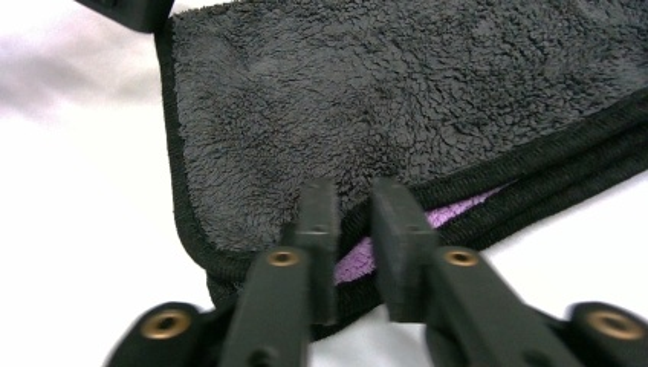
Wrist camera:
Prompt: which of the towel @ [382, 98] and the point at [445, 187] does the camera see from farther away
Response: The towel @ [382, 98].

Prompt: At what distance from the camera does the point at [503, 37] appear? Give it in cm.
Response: 13.3 cm.

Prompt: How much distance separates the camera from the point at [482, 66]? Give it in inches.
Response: 4.8 in.

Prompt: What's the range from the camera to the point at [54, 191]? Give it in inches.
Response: 5.8 in.

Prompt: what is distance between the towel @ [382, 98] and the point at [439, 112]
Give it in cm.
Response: 2.0 cm.

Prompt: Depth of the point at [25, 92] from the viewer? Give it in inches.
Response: 7.2 in.

